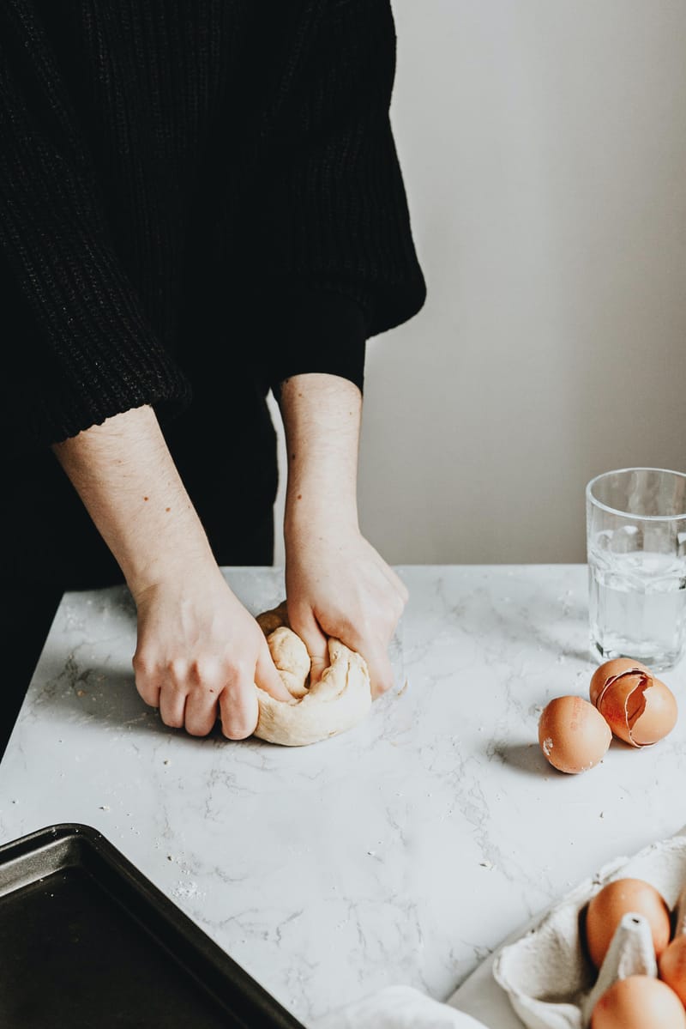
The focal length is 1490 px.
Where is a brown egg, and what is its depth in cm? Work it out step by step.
Location: (622, 905)
Edge pixels: (586, 930), (664, 899)
Span in the image = sqrt((664 - 586)^2 + (930 - 899)^2) = 84 px
True span: about 4.3 cm
Distance from the camera = focal length * true span / span in the image = 1490 * 4.3 / 84 = 76.3 cm
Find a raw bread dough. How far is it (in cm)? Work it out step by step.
Location: (317, 701)
Edge pixels: (274, 608), (330, 735)
Span in the image = sqrt((330 - 274)^2 + (735 - 608)^2) = 139 px
True span: about 8.9 cm
Distance from the camera = focal length * true span / span in the image = 1490 * 8.9 / 139 = 95.4 cm
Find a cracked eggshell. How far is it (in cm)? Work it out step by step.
Location: (573, 735)
Edge pixels: (556, 698), (588, 768)
Span in the image = sqrt((588 - 556)^2 + (768 - 698)^2) = 77 px
True span: about 4.7 cm
Distance from the camera = focal length * true span / span in the image = 1490 * 4.7 / 77 = 90.9 cm
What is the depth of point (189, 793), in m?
0.914
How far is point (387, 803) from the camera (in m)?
0.897
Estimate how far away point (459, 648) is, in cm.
104.1
